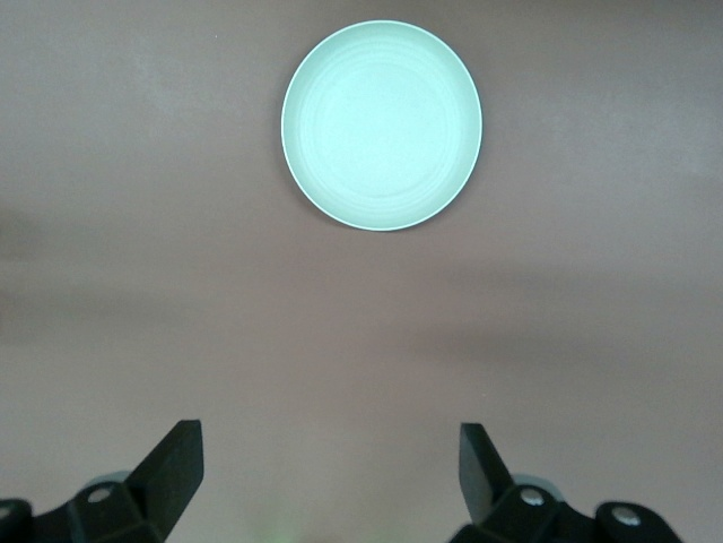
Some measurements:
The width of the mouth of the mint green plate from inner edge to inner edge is 0.213 meters.
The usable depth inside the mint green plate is 0.019 meters.
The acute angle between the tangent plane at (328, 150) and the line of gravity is 86 degrees.
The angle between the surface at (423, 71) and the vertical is 73 degrees.
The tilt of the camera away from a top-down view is 14 degrees.
